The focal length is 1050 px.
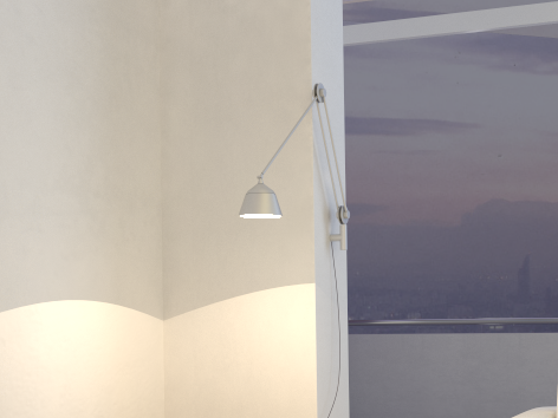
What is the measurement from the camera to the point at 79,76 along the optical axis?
13.5 feet

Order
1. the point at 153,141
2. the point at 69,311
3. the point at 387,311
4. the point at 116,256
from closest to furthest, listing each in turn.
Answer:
1. the point at 69,311
2. the point at 116,256
3. the point at 153,141
4. the point at 387,311

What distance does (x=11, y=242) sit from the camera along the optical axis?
369cm

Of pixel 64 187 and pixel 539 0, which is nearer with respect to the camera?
pixel 64 187

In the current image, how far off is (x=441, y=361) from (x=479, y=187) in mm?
4046

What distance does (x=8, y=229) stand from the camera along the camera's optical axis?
3.69 m

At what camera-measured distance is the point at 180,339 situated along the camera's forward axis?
4.49m

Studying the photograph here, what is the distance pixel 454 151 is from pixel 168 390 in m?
7.44

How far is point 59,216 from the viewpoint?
3943 mm

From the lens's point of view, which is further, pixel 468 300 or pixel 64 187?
pixel 468 300

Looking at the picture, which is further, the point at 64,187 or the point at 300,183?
the point at 300,183

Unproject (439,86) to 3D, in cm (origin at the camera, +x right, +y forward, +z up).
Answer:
(174, 1142, 133)

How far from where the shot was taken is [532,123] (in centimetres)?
1167

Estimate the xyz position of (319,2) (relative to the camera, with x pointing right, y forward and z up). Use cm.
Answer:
(17, 444, 85)

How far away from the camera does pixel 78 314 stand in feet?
13.1

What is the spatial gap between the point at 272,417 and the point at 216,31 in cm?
163

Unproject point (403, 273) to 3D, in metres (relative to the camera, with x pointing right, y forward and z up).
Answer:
(1.33, 11.12, -0.69)

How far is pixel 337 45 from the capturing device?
4591mm

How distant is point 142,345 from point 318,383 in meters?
0.75

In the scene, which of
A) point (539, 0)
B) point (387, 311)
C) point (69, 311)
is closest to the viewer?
point (69, 311)

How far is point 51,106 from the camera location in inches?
155

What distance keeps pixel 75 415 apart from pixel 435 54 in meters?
8.27

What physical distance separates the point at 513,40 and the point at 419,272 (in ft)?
9.33
